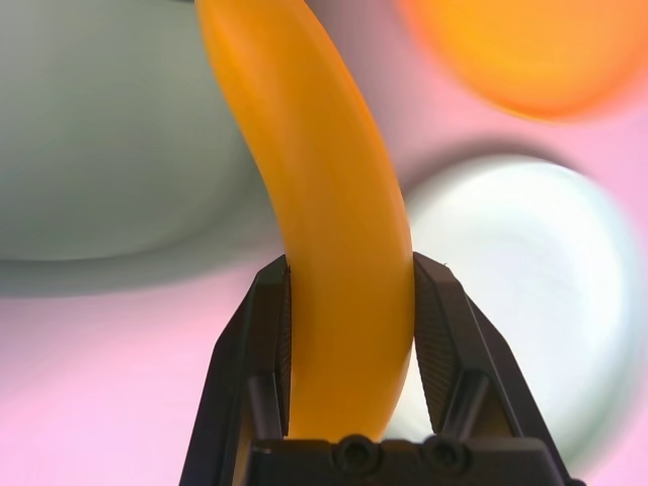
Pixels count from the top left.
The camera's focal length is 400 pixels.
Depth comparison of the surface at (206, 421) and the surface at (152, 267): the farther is the surface at (152, 267).
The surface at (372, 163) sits 10.6cm from the camera.
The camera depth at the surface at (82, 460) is 20.2cm.
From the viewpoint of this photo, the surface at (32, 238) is 18.6cm away.
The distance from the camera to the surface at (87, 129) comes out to 18.6cm.
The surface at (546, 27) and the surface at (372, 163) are 19.4cm apart.
